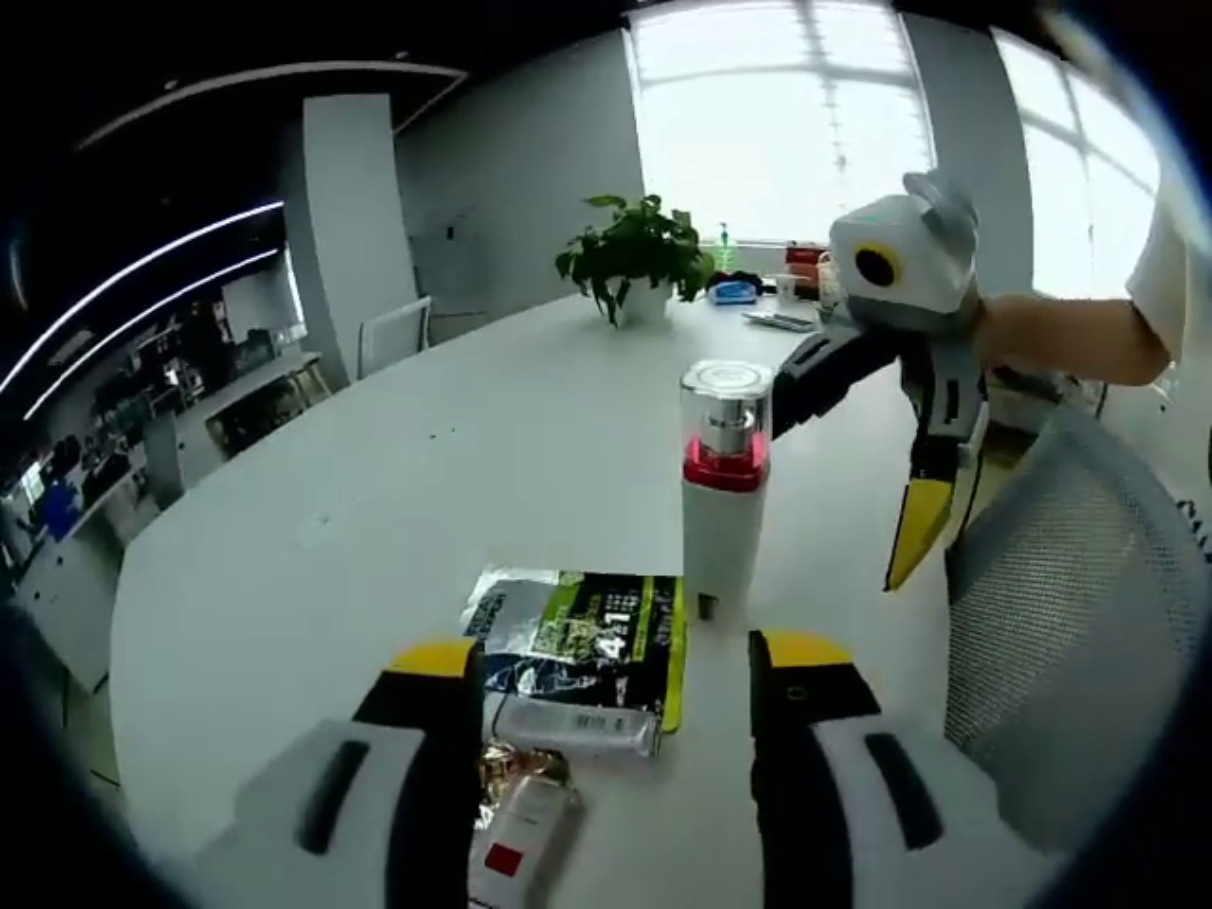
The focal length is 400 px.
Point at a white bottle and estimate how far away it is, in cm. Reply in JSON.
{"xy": [726, 396], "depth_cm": 15.3}
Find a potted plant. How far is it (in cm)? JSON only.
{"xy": [629, 264], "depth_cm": 82.8}
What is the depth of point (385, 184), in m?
2.018
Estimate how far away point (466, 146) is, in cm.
231.4
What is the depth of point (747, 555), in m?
0.194
